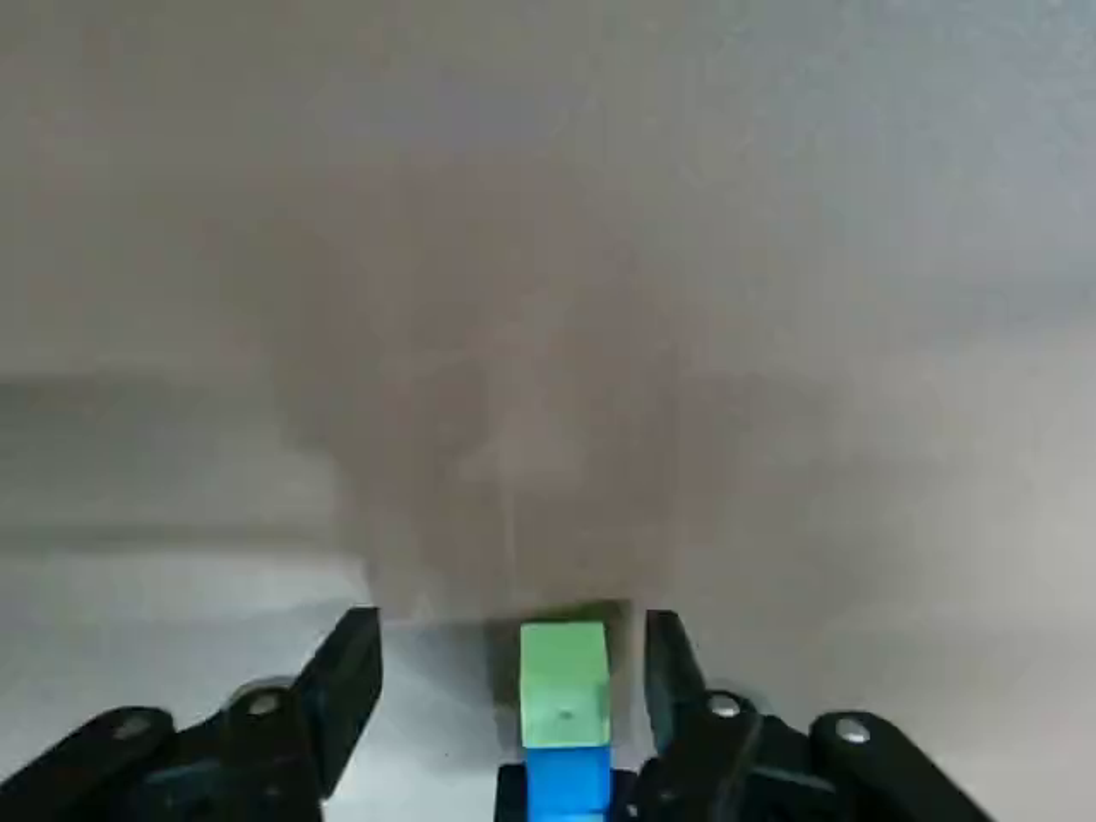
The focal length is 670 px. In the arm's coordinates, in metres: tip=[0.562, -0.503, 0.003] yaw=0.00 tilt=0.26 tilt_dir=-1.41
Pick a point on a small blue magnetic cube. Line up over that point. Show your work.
Small blue magnetic cube: pixel (569, 778)
Going straight down, the gripper lands at: (515, 635)
Gap right in the image: about 0.011 m
Gap up in the image: about -0.016 m
Image right, in the arm's axes = (cos(yaw), sin(yaw)) = (cos(0.00), sin(0.00)) = (1.000, 0.000)
Image up, in the arm's axes = (-sin(yaw), cos(yaw)) = (0.000, 1.000)
Move = gap right * image right + gap up * image up = 0.011 * (1.000, 0.000) + (-0.016) * (0.000, 1.000) = (0.011, -0.016) m
New position = tip + move = (0.562, -0.503) + (0.011, -0.016) = (0.573, -0.519) m
Distance to move = sqrt(0.011^2 + (-0.016)^2) = 0.019 m
Lined up already (within 0.02 m)? 0.019 < 0.02, so yes
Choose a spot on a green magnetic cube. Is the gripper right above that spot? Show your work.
Green magnetic cube: pixel (565, 658)
Going straight down, the gripper lands at: (515, 635)
Gap right in the image: about 0.011 m
Gap up in the image: about 0.003 m
Image right, in the arm's axes = (cos(yaw), sin(yaw)) = (cos(0.00), sin(0.00)) = (1.000, 0.000)
Image up, in the arm's axes = (-sin(yaw), cos(yaw)) = (0.000, 1.000)
Move = gap right * image right + gap up * image up = 0.011 * (1.000, 0.000) + 0.003 * (0.000, 1.000) = (0.011, 0.003) m
New position = tip + move = (0.562, -0.503) + (0.011, 0.003) = (0.573, -0.500) m
Distance to move = sqrt(0.011^2 + 0.003^2) = 0.011 m
Lined up (within 0.02 m)? 0.011 < 0.02, so yes
